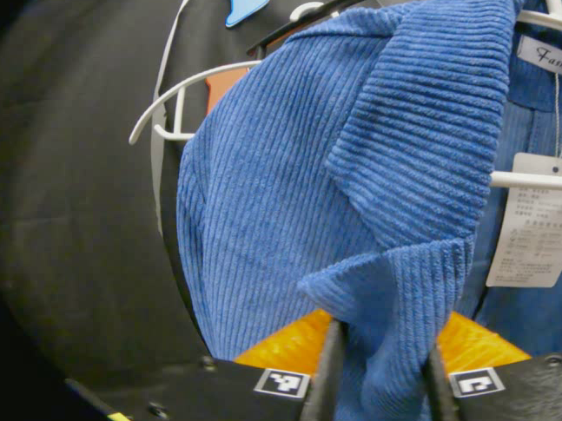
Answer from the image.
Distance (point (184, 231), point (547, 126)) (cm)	20.3
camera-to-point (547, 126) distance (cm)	8.0
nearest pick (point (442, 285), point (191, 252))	point (442, 285)
